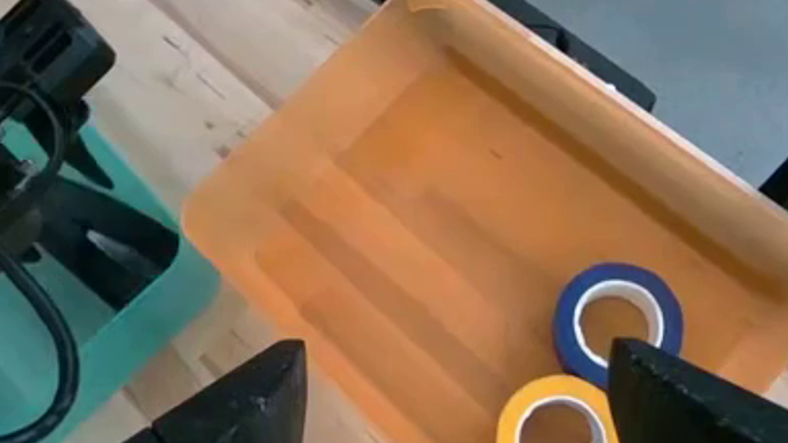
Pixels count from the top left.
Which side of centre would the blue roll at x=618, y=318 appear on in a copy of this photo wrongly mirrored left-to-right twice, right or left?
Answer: right
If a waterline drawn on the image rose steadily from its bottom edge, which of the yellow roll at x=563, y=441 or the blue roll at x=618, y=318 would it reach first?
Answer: the yellow roll
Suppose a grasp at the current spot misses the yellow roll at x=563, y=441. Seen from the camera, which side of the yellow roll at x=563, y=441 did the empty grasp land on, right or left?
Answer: left
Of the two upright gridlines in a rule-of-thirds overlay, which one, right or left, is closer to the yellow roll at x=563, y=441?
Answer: right
